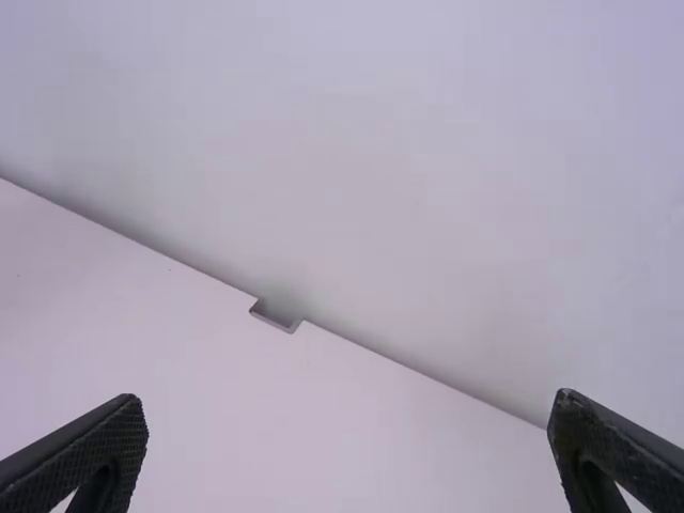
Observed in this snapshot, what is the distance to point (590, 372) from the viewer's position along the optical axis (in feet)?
1.470

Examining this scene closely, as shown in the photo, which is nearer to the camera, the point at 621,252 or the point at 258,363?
the point at 621,252

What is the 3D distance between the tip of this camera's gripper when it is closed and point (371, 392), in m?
0.393

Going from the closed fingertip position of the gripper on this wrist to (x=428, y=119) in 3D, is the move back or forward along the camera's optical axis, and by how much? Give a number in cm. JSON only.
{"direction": "forward", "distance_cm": 29.3}

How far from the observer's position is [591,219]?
0.376 metres

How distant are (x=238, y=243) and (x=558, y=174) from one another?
377 millimetres

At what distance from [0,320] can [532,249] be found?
552mm

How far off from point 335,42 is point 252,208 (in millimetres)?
215

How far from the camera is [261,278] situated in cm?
56.3

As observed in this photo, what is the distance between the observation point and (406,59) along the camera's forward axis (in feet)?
1.217

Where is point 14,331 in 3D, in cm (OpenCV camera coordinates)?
(-34.1, 7.3, 43.0)

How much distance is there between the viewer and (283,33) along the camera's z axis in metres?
0.400

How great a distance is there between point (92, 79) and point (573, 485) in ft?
2.018

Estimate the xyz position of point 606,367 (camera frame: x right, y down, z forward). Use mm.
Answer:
(278, 112, 439)

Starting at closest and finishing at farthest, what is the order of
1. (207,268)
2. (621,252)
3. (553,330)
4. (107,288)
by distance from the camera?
(621,252), (553,330), (107,288), (207,268)

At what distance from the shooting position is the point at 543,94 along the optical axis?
345 millimetres

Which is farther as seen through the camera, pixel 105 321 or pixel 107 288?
pixel 107 288

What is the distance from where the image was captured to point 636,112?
0.328m

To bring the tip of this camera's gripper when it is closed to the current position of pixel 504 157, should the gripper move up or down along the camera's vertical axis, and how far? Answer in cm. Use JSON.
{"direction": "up", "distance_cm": 12.9}

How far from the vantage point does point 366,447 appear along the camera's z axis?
1.367 feet

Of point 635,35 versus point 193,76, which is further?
point 193,76

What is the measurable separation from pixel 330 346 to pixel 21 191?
0.514 metres

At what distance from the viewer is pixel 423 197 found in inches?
16.75

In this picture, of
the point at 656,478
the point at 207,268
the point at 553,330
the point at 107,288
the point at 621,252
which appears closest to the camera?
the point at 656,478

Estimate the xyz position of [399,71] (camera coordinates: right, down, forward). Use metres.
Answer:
(0.051, -0.172, 0.378)

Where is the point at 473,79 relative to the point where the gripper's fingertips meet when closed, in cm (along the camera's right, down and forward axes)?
(11.2, -19.2, 26.4)

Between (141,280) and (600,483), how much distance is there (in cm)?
54.2
